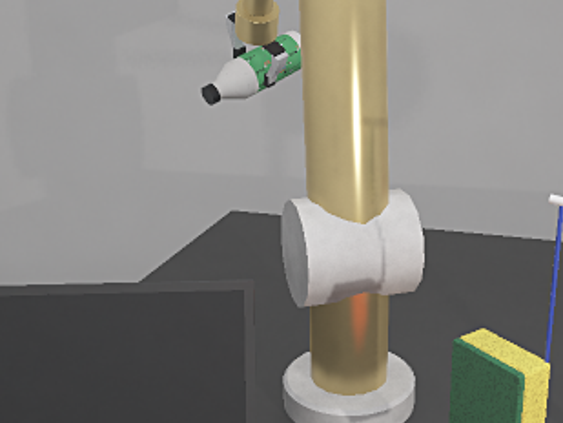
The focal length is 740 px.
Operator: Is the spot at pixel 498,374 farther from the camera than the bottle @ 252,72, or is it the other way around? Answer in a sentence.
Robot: Between the spot at pixel 498,374 and the bottle @ 252,72, the more distant from the lens is the bottle @ 252,72.
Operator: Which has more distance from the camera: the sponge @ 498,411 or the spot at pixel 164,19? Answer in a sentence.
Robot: From the camera's viewpoint, the farther of the spot at pixel 164,19 and the sponge @ 498,411 is the spot at pixel 164,19.
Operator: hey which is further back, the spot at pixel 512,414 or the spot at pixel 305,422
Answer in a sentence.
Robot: In terms of distance to the camera, between the spot at pixel 512,414 and the spot at pixel 305,422 the larger belongs to the spot at pixel 305,422.
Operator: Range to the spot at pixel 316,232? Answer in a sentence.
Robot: The distance from the camera to the spot at pixel 316,232 is 70.5 centimeters.
